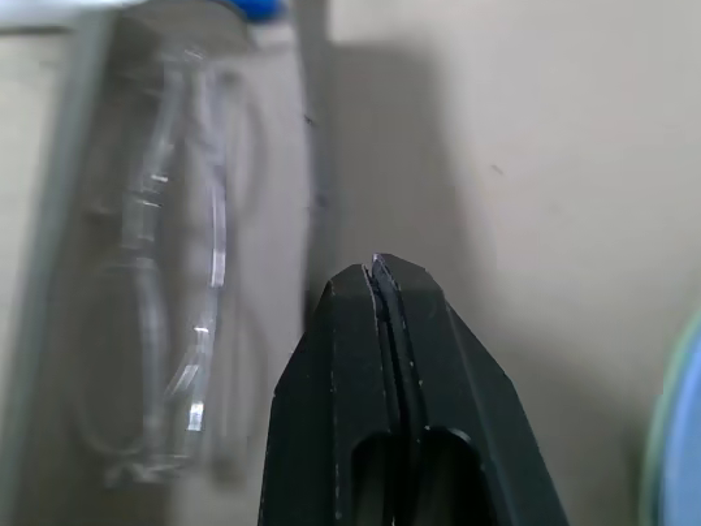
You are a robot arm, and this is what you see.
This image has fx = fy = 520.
[request] The surface at (444, 134) vs the surface at (403, 290), which is nearer the lens?
[reply] surface at (403, 290)
[request] Compare the surface at (243, 33) with the surface at (665, 511): which one is closer to the camera?
[reply] surface at (665, 511)
[request] Looking at this photo, what's the depth of the surface at (436, 359) in cm? Digits only.
[reply] 6.5
[request] What's the camera depth reading for the surface at (500, 216) in cm? Digits only.
[reply] 14.1
[request] How far does the camera sit from the surface at (242, 80) in cm? Digits only.
[reply] 15.4
